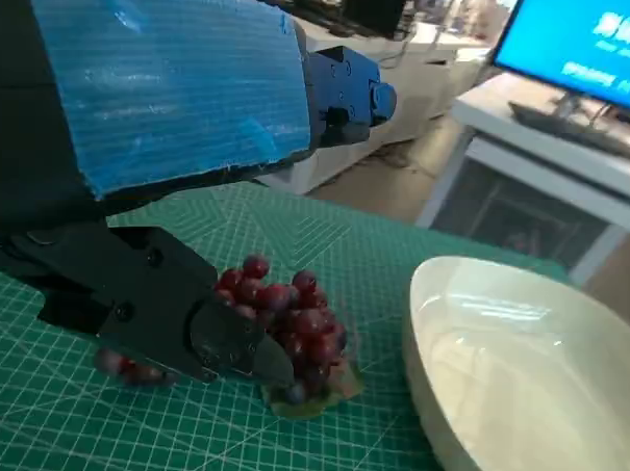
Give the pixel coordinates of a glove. not found
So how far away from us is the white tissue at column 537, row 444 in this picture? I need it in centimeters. no white tissue in view
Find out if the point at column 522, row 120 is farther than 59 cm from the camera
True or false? true
